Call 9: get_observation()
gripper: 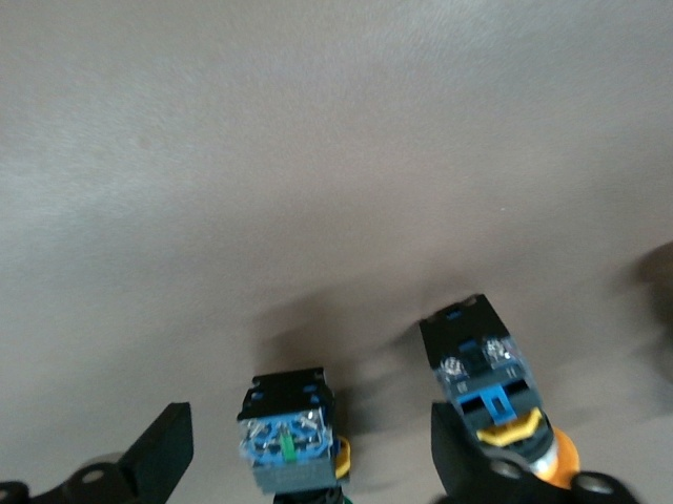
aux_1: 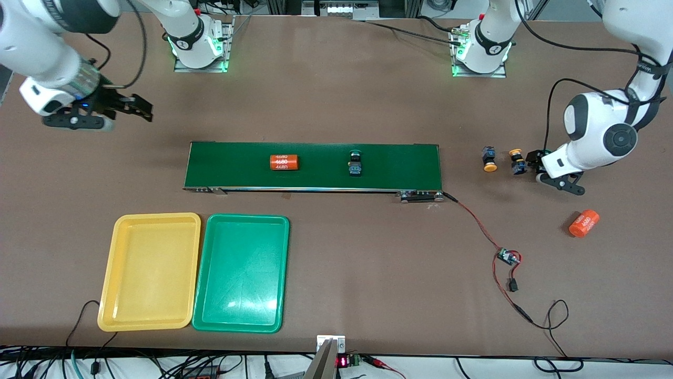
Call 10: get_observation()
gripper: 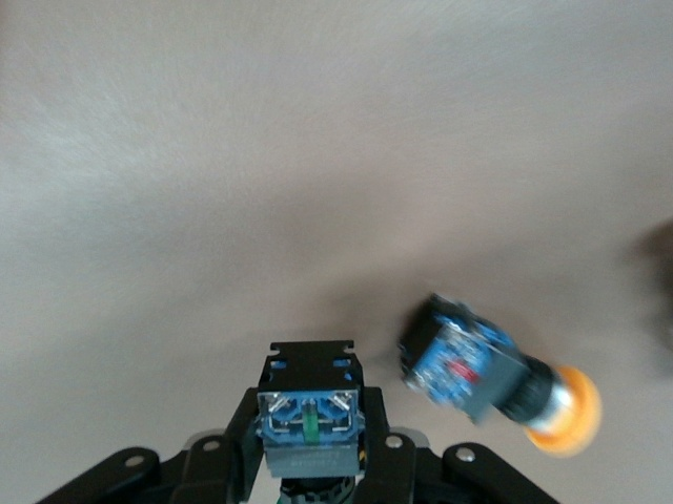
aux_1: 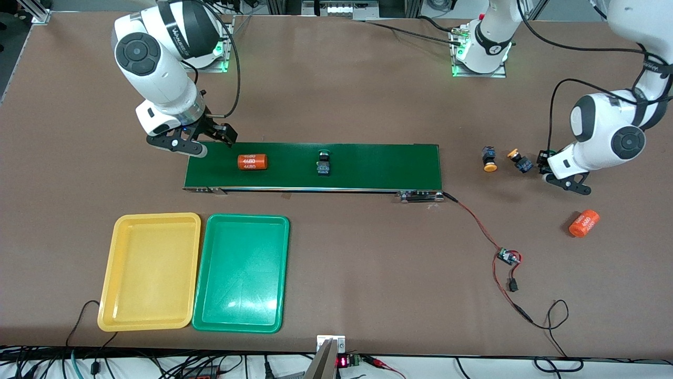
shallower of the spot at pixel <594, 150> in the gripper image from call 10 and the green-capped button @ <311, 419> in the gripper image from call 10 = green-capped button @ <311, 419> in the gripper image from call 10
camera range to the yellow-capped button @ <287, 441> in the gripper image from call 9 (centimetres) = 15.8
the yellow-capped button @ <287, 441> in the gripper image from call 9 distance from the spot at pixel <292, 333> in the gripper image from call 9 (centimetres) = 4.2
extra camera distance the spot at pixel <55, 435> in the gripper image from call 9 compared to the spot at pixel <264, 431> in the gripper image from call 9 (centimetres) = 3.4
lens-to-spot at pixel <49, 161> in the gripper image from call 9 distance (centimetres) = 14.9
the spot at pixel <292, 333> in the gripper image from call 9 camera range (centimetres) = 17.3
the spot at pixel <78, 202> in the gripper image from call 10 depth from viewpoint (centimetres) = 16.8
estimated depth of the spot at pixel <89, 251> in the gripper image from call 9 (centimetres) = 16.1
